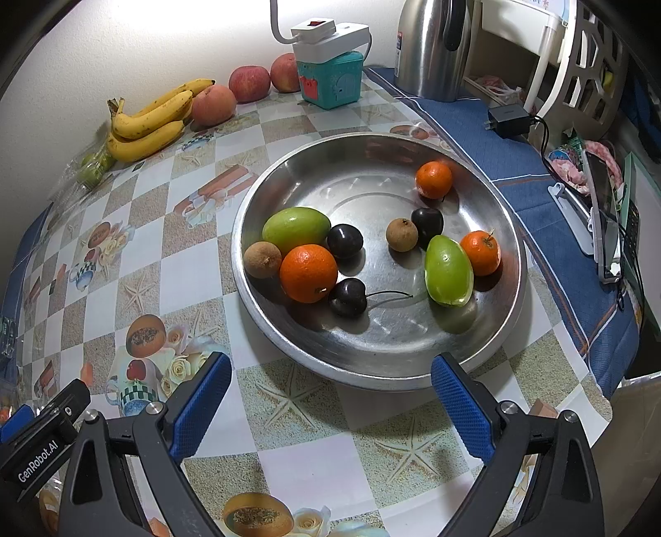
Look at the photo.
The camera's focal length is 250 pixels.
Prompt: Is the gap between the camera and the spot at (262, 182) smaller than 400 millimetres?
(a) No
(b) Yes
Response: b

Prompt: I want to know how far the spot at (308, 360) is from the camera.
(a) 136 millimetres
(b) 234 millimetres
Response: a

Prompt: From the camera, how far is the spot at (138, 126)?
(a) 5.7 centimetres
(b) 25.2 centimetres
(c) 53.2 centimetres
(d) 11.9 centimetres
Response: b

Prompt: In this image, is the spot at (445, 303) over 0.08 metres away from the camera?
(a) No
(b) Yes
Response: b

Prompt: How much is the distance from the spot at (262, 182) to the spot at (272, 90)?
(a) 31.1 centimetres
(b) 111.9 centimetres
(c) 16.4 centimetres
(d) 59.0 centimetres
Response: a

